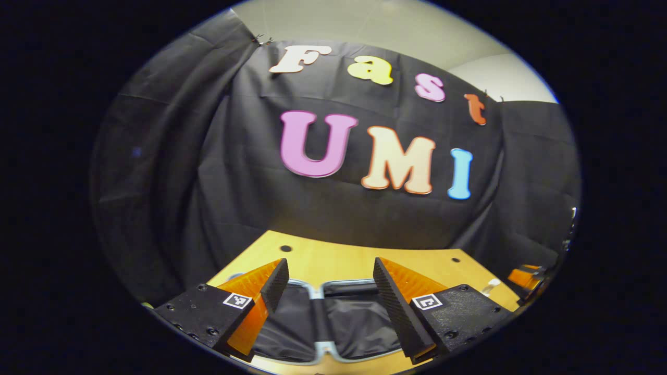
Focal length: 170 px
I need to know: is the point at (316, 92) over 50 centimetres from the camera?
Yes
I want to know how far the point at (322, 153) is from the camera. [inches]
~26.1 inches
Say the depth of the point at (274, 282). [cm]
~9.7 centimetres
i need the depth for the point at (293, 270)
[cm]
~48.2 centimetres
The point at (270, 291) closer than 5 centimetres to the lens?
No
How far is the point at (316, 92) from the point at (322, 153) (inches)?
~13.0 inches
